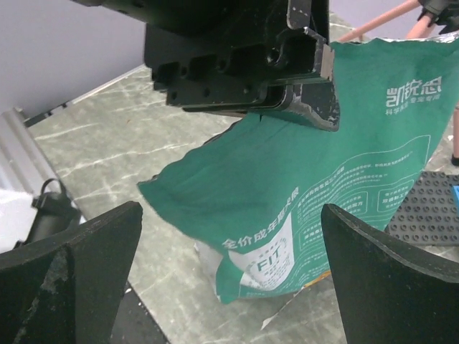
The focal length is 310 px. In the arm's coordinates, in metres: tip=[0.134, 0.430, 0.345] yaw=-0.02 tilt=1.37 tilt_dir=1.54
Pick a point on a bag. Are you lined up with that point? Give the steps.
Bag: pixel (344, 173)
Where the gripper would land if lowered vertically: (228, 296)
Offset right in the image: about 0.079 m
Offset up in the image: about 0.048 m
Image right, in the arm's axes = (cos(yaw), sin(yaw)) = (cos(-0.02), sin(-0.02)) = (1.000, -0.020)
Image up, in the arm's axes = (-sin(yaw), cos(yaw)) = (0.020, 1.000)
Move = offset right * image right + offset up * image up = 0.079 * (1.000, -0.020) + 0.048 * (0.020, 1.000) = (0.080, 0.046) m
Target = tip + move = (0.134, 0.430) + (0.080, 0.046) = (0.214, 0.476) m
Length of the move = sqrt(0.080^2 + 0.046^2) = 0.092 m
Lined up (within 0.02 m)? 0.092 >= 0.02, so no
